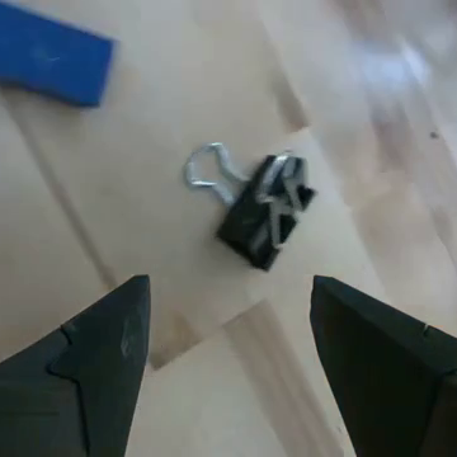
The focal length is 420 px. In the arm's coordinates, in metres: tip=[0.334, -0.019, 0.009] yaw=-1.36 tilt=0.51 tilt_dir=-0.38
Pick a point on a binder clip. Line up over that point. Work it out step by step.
Binder clip: at (257, 227)
Spot straight below the gripper: (211, 290)
Offset right in the picture ≈ 0.011 m
Offset up in the picture ≈ 0.019 m
Picture right, in the arm's axes = (cos(yaw), sin(yaw)) = (cos(-1.36), sin(-1.36)) = (0.209, -0.978)
Picture up, in the arm's axes = (-sin(yaw), cos(yaw)) = (0.978, 0.209)
Move = offset right · picture right + offset up · picture up = 0.011 · (0.209, -0.978) + 0.019 · (0.978, 0.209) = (0.021, -0.007) m
Goal = tip + move = (0.334, -0.019) + (0.021, -0.007) = (0.355, -0.026) m
Distance to move = √(0.021² + (-0.007)²) = 0.022 m
Lined up already (within 0.02 m)? 0.022 ≥ 0.02, so no
